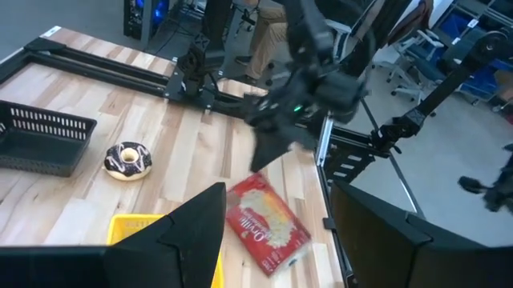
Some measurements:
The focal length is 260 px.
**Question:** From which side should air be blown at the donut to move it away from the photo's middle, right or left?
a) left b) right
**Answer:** b

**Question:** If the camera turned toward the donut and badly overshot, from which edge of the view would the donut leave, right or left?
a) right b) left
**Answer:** a

